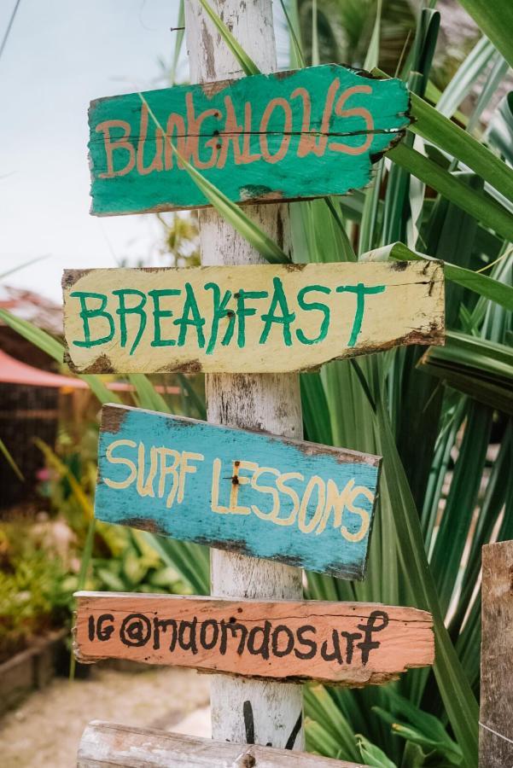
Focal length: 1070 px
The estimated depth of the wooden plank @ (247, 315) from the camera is 63.3in.
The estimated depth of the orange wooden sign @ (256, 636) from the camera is 64.5in.
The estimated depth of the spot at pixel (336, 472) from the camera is 62.7in.
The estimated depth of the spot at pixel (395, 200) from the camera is 81.6in.
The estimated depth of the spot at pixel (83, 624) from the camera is 67.1in.
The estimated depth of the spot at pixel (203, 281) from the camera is 64.0in.
